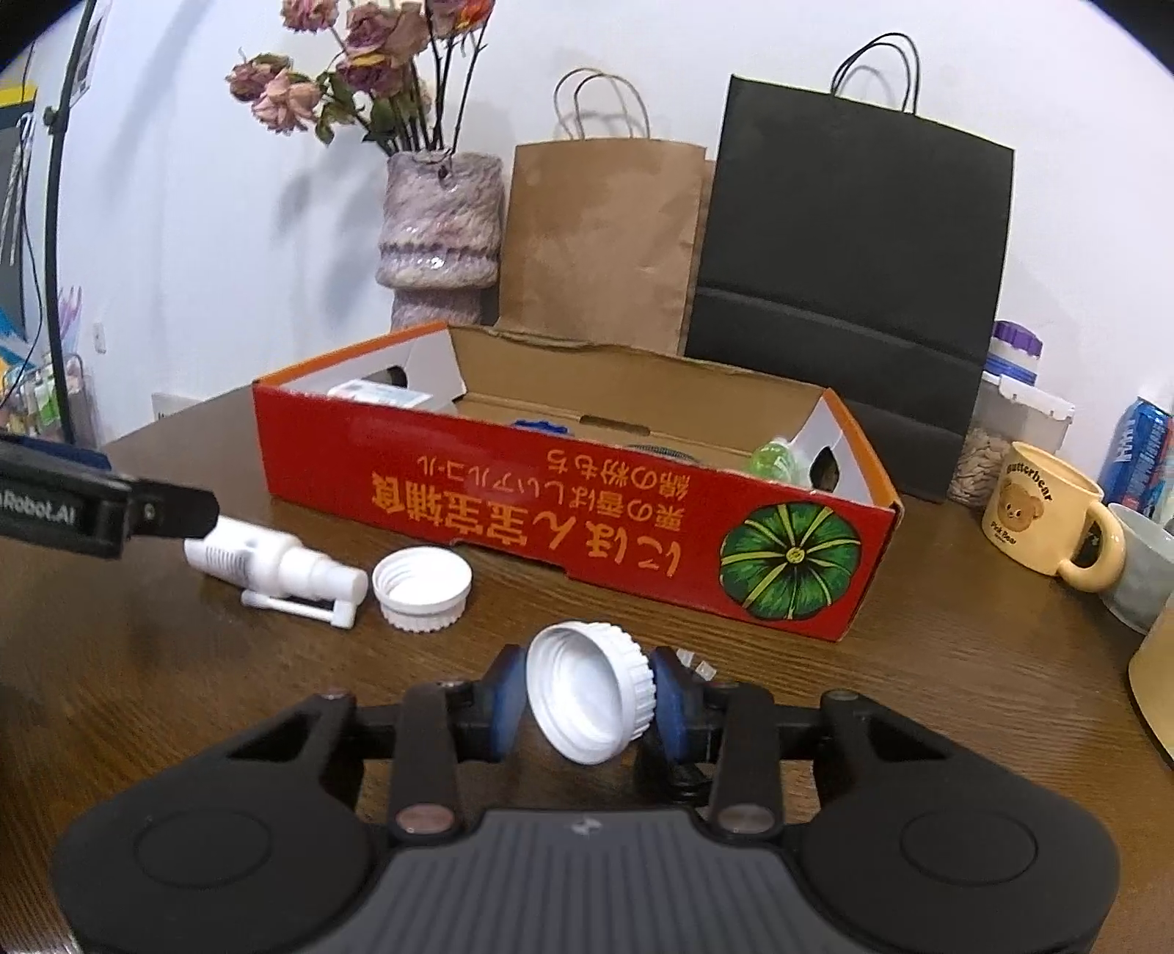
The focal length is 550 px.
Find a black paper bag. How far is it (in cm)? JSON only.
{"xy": [853, 249], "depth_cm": 35.3}
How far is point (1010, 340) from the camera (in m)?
0.34
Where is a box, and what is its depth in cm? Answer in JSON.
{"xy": [670, 521], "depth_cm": 22.2}
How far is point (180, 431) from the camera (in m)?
0.37
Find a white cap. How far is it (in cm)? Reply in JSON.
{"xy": [588, 677], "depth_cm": 14.1}
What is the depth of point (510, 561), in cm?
25.9
